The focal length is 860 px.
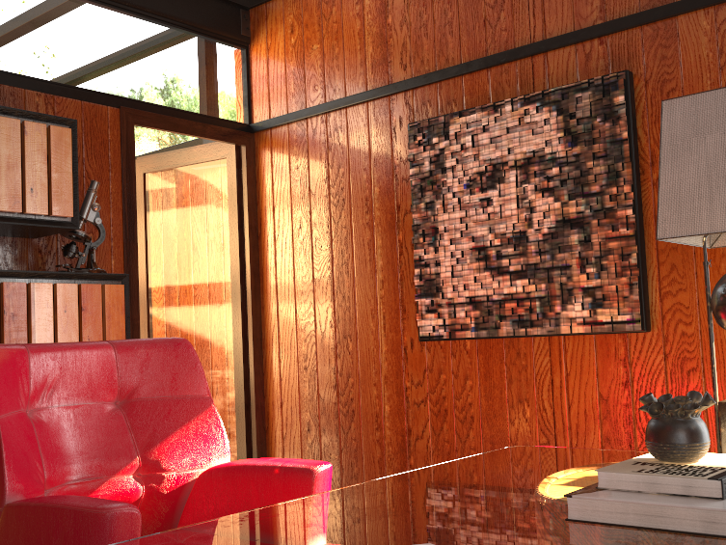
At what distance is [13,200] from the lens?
278 cm

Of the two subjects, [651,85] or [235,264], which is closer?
[651,85]

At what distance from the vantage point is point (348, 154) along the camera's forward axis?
370cm

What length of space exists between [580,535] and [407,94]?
2.54 meters

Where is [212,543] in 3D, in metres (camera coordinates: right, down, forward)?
(-0.22, 0.40, 1.27)

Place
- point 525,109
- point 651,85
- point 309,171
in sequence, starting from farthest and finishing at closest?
point 309,171 > point 525,109 > point 651,85

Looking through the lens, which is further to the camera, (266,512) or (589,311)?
(589,311)

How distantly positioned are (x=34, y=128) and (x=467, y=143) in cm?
154

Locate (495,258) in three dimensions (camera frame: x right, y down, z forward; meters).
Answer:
(0.48, -0.05, 3.14)

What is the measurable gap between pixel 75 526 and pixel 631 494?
3.09 feet

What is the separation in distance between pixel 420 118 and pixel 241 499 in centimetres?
194

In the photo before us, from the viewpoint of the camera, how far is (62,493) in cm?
197

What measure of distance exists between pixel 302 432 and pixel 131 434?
1.76 meters

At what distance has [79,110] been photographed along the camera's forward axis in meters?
3.36

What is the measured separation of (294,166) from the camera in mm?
3901

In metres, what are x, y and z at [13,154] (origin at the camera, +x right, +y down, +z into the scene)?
(-1.15, -0.39, 2.79)

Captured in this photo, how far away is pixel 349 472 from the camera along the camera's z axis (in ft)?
11.9

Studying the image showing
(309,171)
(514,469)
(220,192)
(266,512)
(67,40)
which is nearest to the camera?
(266,512)

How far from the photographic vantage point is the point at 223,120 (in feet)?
13.0

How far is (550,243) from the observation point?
2994 millimetres

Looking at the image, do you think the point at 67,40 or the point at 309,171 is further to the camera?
the point at 309,171

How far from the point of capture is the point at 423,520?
136cm

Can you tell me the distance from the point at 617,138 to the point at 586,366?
2.56 feet
